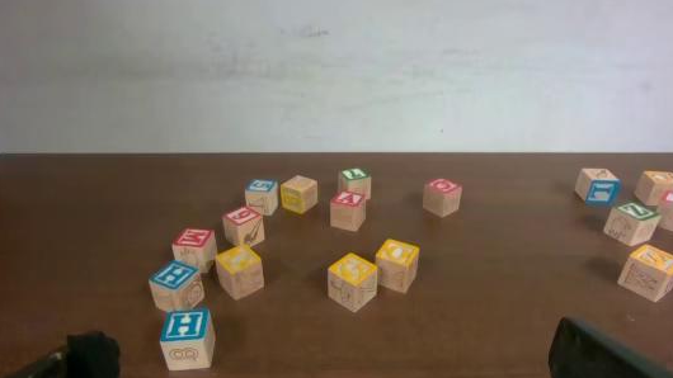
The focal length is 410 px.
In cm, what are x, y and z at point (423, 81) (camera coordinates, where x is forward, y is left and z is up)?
(58.5, -12.1, 14.9)

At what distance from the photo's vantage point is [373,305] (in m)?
0.340

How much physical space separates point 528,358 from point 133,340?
0.968 feet

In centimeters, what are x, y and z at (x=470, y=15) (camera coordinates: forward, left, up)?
(54.4, -17.2, 22.3)

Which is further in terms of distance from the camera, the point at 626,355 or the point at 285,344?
the point at 285,344

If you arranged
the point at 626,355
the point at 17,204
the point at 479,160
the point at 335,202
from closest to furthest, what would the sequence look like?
1. the point at 626,355
2. the point at 335,202
3. the point at 17,204
4. the point at 479,160

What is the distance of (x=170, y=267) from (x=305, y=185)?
0.185m

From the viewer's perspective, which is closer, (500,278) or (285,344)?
(285,344)

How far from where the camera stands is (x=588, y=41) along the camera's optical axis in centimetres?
55.6

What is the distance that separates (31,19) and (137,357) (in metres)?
0.515

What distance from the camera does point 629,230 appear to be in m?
0.419

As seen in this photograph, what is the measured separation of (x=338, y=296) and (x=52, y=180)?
0.460 m

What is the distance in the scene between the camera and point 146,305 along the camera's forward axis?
0.340 meters

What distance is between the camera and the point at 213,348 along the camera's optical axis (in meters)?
0.295

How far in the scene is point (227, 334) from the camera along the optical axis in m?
0.311

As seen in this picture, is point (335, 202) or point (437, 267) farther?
point (335, 202)

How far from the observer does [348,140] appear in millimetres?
629

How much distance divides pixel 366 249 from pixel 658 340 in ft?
0.795

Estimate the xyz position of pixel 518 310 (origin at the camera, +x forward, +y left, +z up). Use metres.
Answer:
(0.339, -0.150, -0.100)

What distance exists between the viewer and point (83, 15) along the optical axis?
1.801ft

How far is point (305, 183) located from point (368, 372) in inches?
9.69

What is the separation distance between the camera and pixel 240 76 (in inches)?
23.03

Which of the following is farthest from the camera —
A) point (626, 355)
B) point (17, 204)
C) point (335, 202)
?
point (17, 204)
